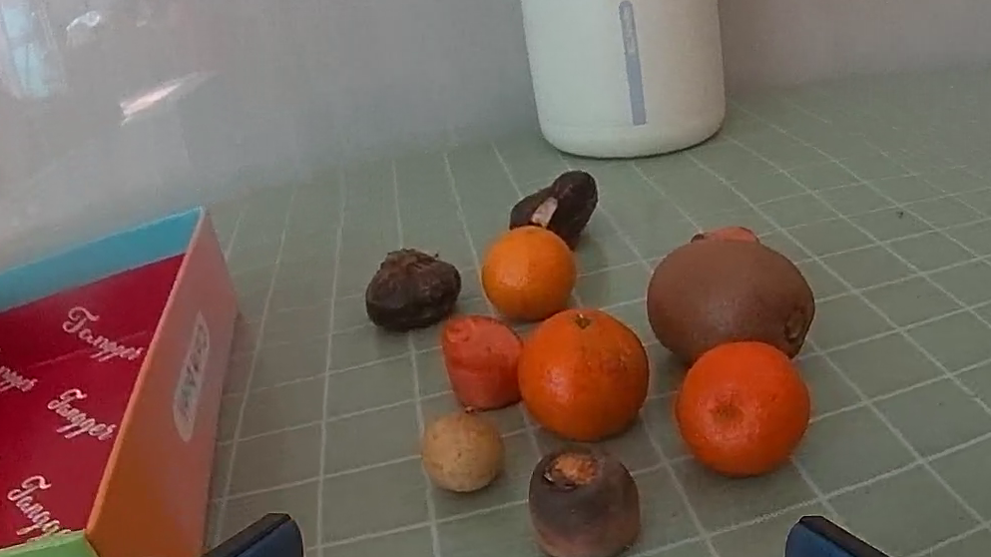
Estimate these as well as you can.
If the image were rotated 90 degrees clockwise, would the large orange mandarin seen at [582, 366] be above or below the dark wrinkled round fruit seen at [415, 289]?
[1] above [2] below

2

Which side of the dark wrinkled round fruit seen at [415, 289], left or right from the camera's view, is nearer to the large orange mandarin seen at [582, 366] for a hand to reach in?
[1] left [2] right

2

